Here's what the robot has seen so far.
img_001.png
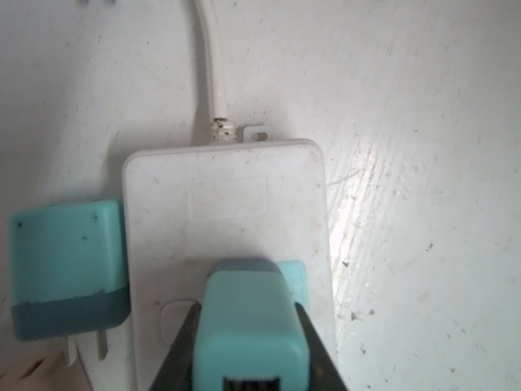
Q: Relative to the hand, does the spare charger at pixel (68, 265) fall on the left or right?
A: left
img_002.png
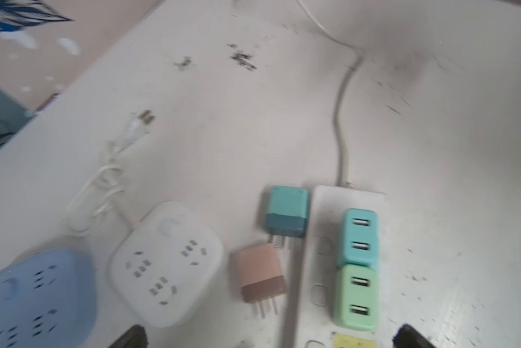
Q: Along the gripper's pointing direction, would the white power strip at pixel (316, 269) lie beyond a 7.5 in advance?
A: Nope.
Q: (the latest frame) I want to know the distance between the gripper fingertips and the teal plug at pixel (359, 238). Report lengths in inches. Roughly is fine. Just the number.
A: 5
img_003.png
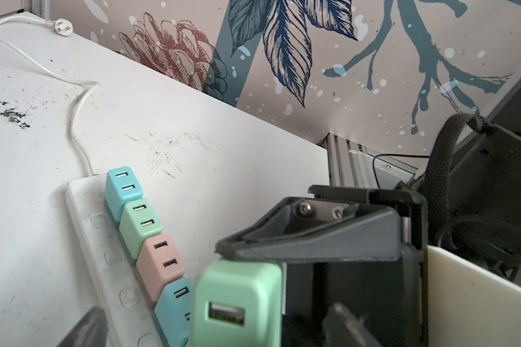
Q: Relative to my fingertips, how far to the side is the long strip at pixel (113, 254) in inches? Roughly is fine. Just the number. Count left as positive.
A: 4
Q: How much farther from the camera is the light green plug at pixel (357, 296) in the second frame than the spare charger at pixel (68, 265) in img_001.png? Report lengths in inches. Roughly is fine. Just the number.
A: 3
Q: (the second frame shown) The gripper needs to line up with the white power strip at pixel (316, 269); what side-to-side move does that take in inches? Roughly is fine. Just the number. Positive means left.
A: -2
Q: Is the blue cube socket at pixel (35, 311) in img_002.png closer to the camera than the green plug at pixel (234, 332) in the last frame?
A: Nope.
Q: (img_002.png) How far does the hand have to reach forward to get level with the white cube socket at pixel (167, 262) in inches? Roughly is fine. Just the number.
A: 5
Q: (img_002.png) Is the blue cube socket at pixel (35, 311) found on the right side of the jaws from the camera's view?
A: Nope.
